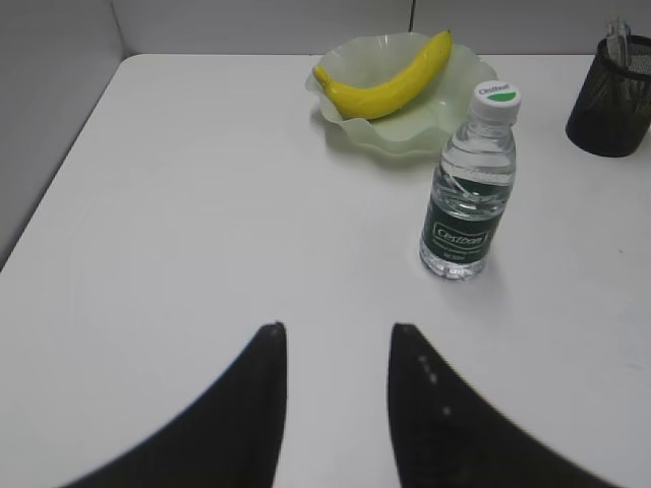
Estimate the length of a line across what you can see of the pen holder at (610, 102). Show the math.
Actual size ≈ 12.9 cm
Edges: (596, 154), (643, 36)
Apparent size = √((643 − 596)² + (154 − 36)²) = 127 px
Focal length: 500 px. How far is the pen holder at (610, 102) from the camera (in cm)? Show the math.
Distance = focal length × actual size / apparent size = 500 × 12.9 / 127 = 50.8 cm
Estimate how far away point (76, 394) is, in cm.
36.6
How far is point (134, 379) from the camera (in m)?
0.374
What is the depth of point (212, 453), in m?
0.068
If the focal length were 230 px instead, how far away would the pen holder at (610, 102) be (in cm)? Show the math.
Distance = focal length × actual size / apparent size = 230 × 12.9 / 127 = 23.4 cm
